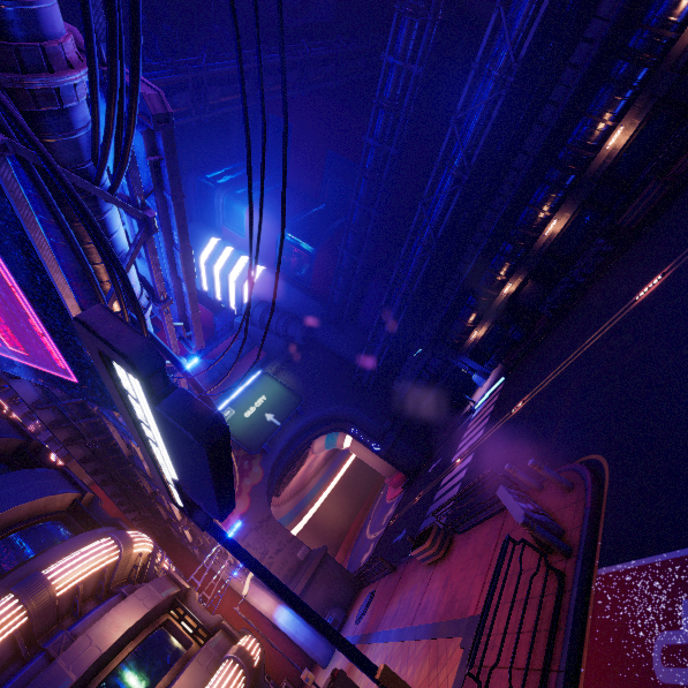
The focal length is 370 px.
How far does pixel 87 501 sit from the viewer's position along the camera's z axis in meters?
12.6

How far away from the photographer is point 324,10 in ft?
141

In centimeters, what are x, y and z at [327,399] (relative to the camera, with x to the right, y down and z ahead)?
(-174, 579, 3868)

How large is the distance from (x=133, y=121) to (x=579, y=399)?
45.7ft

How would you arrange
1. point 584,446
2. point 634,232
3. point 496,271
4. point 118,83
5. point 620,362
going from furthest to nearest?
point 496,271, point 634,232, point 620,362, point 584,446, point 118,83

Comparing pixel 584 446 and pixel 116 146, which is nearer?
pixel 116 146

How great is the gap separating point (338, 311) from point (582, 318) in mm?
26125

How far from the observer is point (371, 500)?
236 feet

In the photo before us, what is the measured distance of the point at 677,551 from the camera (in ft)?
19.1

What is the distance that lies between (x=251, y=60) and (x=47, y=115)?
22879mm

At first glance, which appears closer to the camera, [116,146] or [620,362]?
[116,146]

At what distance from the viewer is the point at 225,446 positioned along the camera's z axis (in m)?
3.59

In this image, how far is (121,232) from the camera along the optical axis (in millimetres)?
7512

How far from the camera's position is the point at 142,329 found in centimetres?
609

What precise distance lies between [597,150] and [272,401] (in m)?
31.0

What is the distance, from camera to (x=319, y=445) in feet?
150

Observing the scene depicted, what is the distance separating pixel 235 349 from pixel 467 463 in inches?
1149

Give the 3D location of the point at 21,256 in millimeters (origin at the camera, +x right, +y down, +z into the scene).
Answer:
(-5550, -1505, 6180)

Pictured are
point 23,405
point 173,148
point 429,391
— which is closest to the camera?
point 173,148

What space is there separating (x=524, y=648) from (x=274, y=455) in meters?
28.5

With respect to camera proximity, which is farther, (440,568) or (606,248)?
(606,248)

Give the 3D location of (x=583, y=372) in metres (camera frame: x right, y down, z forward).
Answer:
(8.55, 1.03, 13.42)

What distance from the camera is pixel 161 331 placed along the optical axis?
52.5 m
